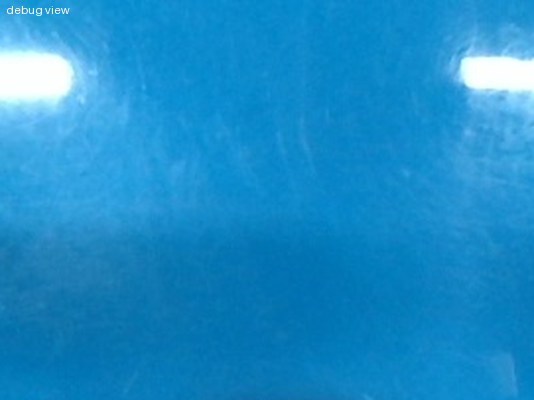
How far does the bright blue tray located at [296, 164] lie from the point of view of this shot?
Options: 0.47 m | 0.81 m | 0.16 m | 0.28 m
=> 0.16 m
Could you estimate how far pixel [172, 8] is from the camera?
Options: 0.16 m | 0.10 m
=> 0.16 m
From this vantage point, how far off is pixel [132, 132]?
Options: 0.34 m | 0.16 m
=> 0.16 m
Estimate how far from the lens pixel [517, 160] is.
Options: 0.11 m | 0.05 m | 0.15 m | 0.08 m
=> 0.15 m
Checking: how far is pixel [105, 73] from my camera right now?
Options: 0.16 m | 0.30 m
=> 0.16 m
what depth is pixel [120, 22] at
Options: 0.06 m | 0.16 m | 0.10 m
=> 0.16 m
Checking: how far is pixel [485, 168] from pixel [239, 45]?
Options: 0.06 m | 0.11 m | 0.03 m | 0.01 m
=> 0.06 m
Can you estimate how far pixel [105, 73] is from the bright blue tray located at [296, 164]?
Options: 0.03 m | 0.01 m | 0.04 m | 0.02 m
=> 0.04 m
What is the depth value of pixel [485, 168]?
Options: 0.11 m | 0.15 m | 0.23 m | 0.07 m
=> 0.15 m
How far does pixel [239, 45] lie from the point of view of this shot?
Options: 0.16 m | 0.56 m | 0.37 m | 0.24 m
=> 0.16 m
